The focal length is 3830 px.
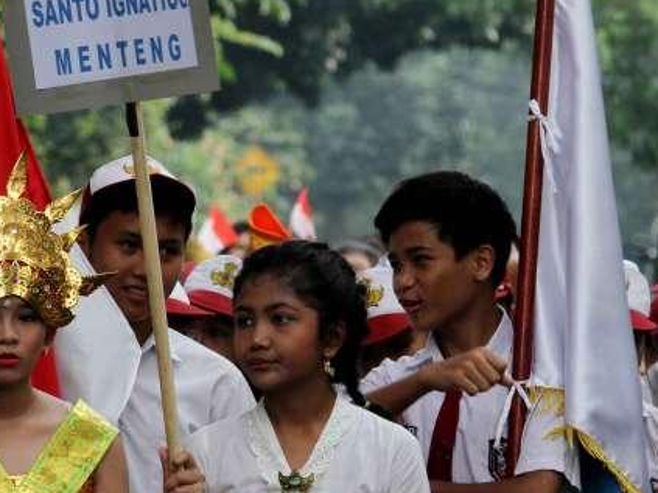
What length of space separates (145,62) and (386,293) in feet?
13.1

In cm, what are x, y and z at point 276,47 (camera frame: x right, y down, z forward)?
(-49, -183, 3523)

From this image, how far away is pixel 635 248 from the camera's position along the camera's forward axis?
125ft

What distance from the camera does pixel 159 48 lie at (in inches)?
394

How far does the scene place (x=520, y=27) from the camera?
6052cm

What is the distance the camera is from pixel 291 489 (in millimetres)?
9503

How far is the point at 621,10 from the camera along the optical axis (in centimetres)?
6056

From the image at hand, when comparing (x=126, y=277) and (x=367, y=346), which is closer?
(x=126, y=277)

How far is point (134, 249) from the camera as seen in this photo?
11.1m

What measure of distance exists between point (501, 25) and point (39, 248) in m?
51.5

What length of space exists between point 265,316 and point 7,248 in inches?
28.4

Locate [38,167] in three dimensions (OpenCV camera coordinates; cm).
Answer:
(-90, -25, 1190)

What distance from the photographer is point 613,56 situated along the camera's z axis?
60102 mm

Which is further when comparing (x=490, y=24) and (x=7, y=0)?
(x=490, y=24)

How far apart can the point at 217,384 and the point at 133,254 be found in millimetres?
480

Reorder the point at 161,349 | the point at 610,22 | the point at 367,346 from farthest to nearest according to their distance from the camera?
1. the point at 610,22
2. the point at 367,346
3. the point at 161,349

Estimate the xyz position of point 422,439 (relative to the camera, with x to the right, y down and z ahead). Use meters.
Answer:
(0.26, 0.53, 10.58)

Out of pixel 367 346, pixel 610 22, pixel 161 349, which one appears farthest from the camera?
pixel 610 22

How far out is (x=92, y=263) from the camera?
1120 cm

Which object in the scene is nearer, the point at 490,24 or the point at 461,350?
the point at 461,350

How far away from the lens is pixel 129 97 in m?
9.98

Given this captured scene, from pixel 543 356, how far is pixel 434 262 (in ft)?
1.48

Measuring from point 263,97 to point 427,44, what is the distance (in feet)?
9.16
